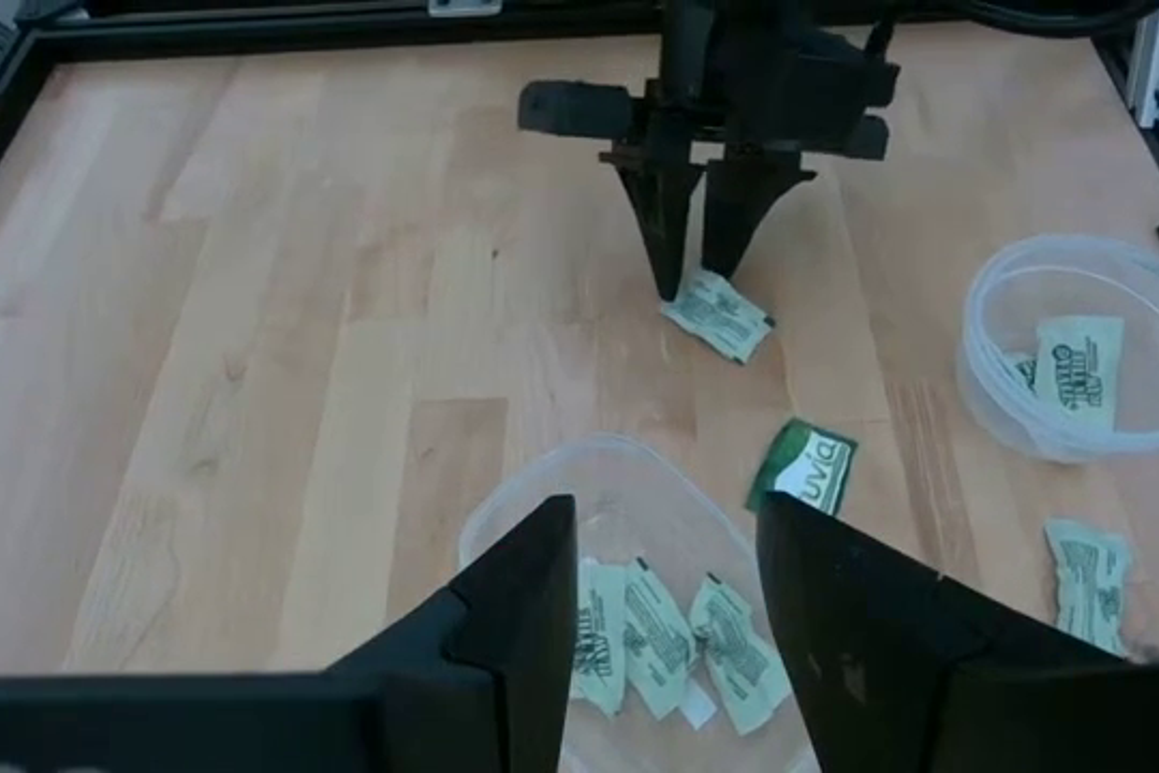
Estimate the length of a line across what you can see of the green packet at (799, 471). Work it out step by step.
Real span ≈ 3.8 cm
Endpoints: (762, 461), (845, 485)
Span in pixels = √((845 - 762)² + (485 - 461)²) = 86 px
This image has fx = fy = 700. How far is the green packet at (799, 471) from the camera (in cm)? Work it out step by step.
Distance from the camera = focal length · real span / span in pixels = 700 · 3.8 / 86 = 30.9 cm
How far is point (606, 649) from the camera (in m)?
0.29
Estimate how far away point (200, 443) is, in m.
0.35
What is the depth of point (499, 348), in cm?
36.4
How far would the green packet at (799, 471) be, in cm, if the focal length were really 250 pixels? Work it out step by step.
Distance from the camera = focal length · real span / span in pixels = 250 · 3.8 / 86 = 11.0 cm
